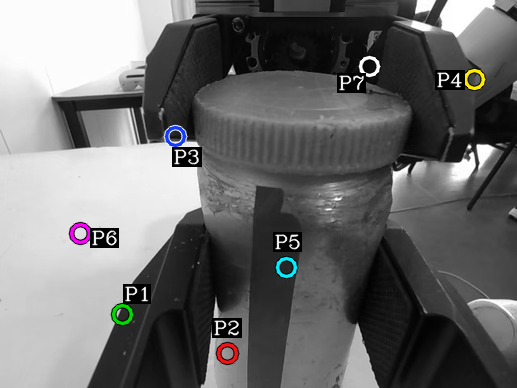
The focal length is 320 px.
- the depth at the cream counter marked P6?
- 38.4 cm
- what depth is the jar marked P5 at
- 6.4 cm
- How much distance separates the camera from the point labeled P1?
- 6.0 cm
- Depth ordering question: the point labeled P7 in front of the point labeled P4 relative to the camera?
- no
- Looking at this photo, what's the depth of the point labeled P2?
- 8.6 cm
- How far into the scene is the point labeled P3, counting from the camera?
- 6.6 cm
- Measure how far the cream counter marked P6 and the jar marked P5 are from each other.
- 39.0 cm
